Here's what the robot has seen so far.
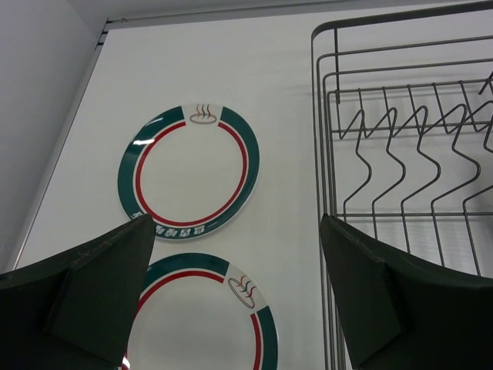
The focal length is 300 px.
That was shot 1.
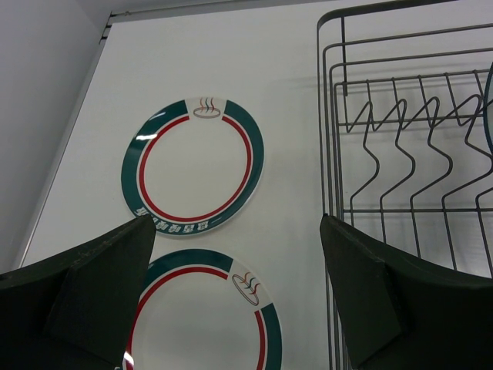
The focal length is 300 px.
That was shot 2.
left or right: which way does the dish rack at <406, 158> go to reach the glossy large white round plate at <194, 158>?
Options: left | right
left
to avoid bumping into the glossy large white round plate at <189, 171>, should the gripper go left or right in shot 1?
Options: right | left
right
